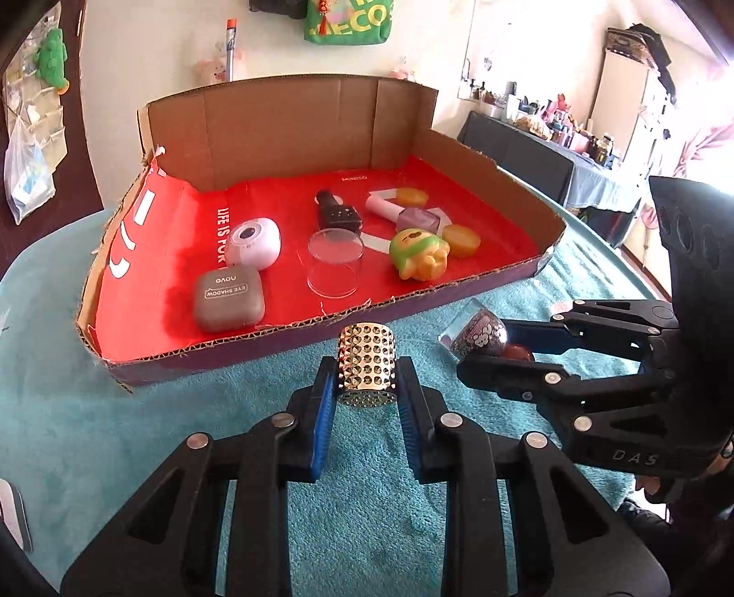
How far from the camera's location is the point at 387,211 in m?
0.273

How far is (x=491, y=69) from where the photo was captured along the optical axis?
1.009 meters

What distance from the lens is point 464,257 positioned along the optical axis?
0.248 metres

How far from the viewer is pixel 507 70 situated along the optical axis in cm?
102.7

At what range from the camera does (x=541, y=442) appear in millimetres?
63

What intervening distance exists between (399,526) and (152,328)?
185 mm

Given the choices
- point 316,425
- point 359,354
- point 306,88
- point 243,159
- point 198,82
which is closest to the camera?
point 316,425

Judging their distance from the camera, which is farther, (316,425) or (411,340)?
(411,340)

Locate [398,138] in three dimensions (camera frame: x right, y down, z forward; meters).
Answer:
(0.045, -0.226, 0.355)

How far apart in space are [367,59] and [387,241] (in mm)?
1117

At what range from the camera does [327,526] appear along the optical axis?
102mm

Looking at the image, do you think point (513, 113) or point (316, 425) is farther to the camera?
point (513, 113)

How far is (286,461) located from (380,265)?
18.2cm

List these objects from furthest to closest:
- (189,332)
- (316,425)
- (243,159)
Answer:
1. (243,159)
2. (189,332)
3. (316,425)

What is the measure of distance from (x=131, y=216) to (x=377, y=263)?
220 mm

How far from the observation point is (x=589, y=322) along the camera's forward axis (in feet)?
0.406

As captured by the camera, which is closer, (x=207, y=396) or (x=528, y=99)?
(x=207, y=396)

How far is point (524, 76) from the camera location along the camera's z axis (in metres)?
1.055

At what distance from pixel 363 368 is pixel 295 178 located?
11.84 inches

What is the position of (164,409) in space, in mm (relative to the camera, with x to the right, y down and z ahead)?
(-119, 66, 127)

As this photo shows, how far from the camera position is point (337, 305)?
0.640ft

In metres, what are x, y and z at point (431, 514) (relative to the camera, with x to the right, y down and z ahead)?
(0.033, 0.109, 0.110)

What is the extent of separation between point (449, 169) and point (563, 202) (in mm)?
861
